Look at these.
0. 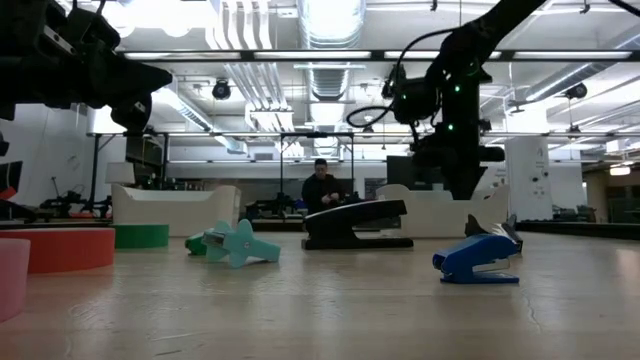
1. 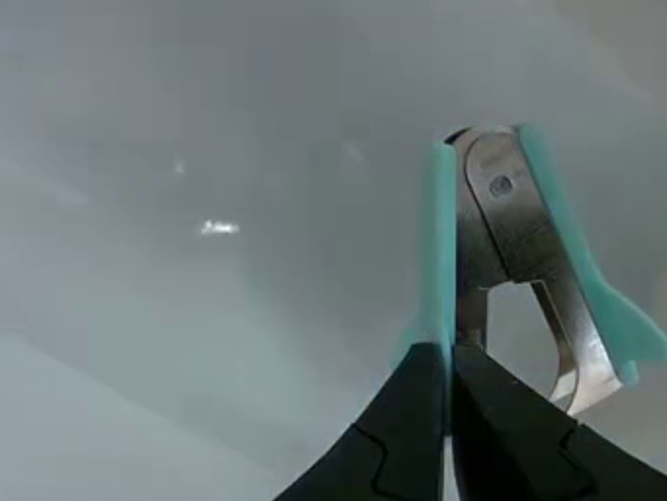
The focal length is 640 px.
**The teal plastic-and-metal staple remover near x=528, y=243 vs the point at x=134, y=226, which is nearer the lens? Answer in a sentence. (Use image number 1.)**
The nearer to the camera, of the teal plastic-and-metal staple remover near x=528, y=243 and the point at x=134, y=226, is the teal plastic-and-metal staple remover near x=528, y=243.

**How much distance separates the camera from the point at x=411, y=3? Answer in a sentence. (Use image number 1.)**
The point at x=411, y=3 appears at a camera distance of 141 millimeters.

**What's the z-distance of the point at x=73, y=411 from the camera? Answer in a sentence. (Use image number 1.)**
The point at x=73, y=411 sits 151 millimeters from the camera.

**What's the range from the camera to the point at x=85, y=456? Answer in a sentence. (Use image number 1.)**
The distance from the camera to the point at x=85, y=456 is 152 millimeters.

